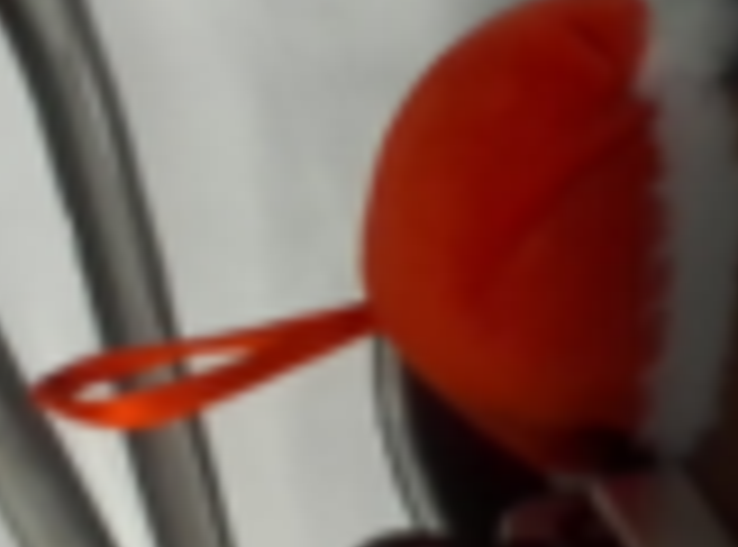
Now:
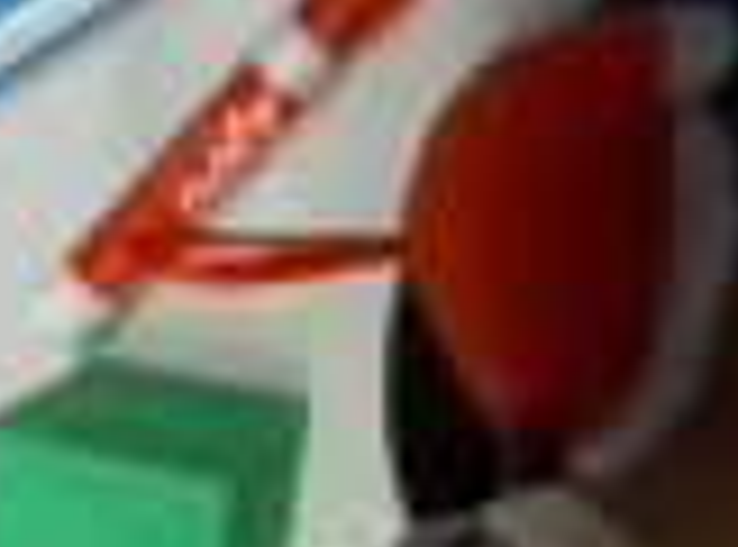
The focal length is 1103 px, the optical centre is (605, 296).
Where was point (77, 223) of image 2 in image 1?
out of view
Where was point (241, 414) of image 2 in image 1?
out of view
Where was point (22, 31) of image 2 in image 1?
out of view
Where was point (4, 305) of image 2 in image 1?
out of view
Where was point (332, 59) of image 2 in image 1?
out of view
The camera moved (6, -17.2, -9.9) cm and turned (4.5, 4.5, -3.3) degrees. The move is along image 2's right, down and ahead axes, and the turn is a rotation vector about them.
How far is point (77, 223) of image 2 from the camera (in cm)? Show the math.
In image 1: out of view, so can't triangulate
Estimated depth ≈ 26.6 cm
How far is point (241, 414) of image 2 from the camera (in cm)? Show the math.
In image 1: out of view, so can't triangulate
Estimated depth ≈ 25.9 cm
